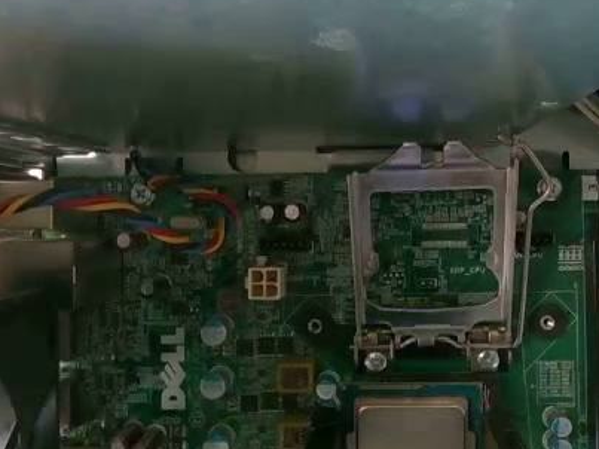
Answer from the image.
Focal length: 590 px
Query: Does the square metal-framed socket seen at (x=473, y=327) appear somewhere other than right of the photo's centre?
Result: no
Query: Which side, right or left, should the arm veer to avoid clipping the green motherboard seen at (x=182, y=353)?
Result: right
